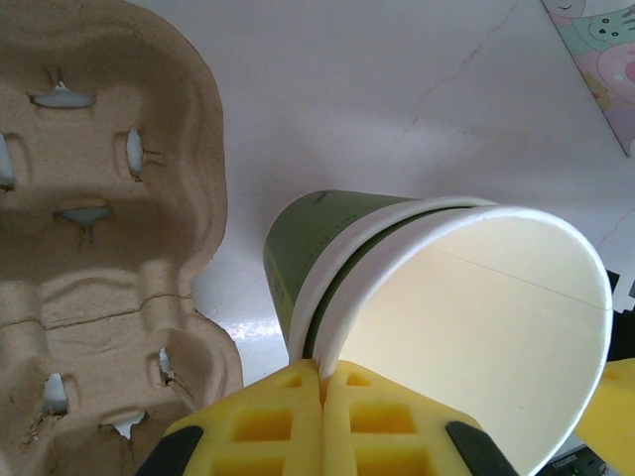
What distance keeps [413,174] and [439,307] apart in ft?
0.398

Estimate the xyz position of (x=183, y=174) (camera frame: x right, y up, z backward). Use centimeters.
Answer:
(-5.1, 2.4, -14.6)

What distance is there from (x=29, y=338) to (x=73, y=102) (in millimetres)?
93

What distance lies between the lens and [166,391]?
20.3cm

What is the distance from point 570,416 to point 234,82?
18.7 centimetres

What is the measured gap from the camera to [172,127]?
0.146 metres

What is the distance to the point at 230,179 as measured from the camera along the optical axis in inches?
7.84

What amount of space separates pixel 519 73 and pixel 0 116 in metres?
0.300

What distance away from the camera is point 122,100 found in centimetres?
16.2

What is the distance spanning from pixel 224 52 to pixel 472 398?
0.591 feet

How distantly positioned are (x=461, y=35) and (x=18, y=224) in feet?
0.849

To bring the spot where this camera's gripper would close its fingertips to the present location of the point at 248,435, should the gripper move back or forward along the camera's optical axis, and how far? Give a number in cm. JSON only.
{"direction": "back", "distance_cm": 2.3}

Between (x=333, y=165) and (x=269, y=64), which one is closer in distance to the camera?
(x=269, y=64)

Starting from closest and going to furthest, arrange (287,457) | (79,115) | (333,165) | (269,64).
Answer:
1. (287,457)
2. (79,115)
3. (269,64)
4. (333,165)

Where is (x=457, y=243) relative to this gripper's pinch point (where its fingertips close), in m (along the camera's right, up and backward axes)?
(0.048, 0.033, -0.044)

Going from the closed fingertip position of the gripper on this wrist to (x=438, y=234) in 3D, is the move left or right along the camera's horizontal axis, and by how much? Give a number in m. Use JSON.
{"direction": "right", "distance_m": 0.024}

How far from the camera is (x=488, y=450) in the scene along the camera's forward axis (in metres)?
0.056

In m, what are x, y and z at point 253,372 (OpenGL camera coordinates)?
(-0.039, -0.082, -0.235)

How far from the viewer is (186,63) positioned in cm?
13.4

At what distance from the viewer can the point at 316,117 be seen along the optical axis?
212 millimetres

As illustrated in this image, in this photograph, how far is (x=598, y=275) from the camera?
101 millimetres

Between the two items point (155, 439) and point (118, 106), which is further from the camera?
point (155, 439)

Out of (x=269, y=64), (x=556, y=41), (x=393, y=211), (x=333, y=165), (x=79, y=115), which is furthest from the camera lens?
(x=556, y=41)

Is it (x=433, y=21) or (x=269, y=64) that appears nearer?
(x=269, y=64)

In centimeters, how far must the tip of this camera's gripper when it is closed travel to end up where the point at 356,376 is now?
1.4

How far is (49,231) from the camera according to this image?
15.8 centimetres

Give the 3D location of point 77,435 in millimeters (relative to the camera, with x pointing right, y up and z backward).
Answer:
(-117, -97, -189)
